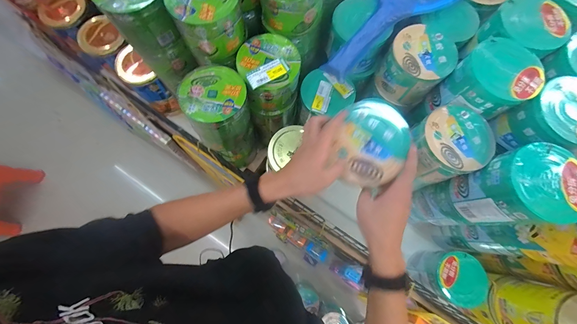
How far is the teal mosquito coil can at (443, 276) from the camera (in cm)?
71.0
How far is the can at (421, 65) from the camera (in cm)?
57.8
